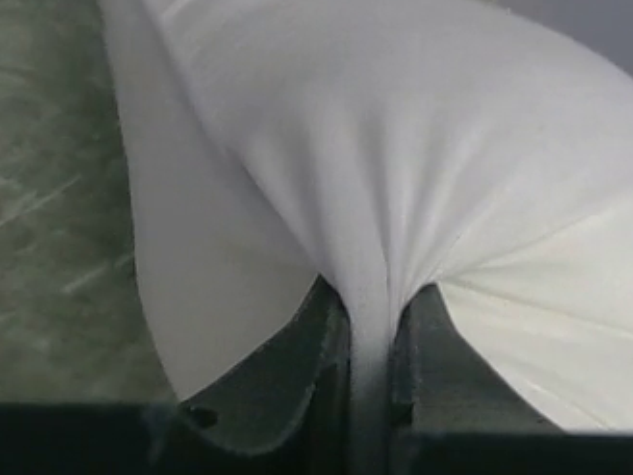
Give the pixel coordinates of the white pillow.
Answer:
(535, 185)

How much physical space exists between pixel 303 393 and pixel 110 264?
335 mm

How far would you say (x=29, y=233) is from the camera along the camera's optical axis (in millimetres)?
381

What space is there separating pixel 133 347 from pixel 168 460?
0.39m

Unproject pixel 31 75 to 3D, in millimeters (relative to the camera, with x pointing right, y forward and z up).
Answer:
(-137, 381, 79)

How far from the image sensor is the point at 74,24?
0.39 m

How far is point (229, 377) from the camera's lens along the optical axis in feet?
0.30

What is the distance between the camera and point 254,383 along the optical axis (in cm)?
8.9

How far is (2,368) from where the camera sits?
0.38 metres

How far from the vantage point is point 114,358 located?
0.41 metres

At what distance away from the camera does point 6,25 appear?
0.37 meters

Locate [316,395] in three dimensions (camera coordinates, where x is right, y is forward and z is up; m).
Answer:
(0.000, 0.084, -0.017)

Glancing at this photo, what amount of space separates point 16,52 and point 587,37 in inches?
17.16

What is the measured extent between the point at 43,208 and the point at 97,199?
1.04 inches

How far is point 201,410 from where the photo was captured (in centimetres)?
7.9
